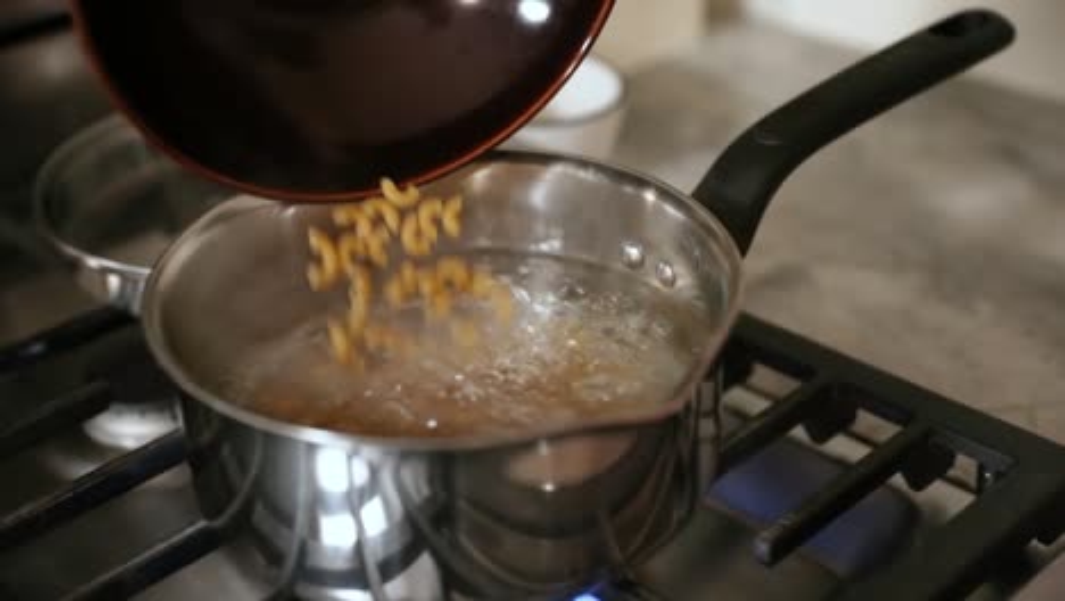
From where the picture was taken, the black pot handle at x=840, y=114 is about 75 cm away.
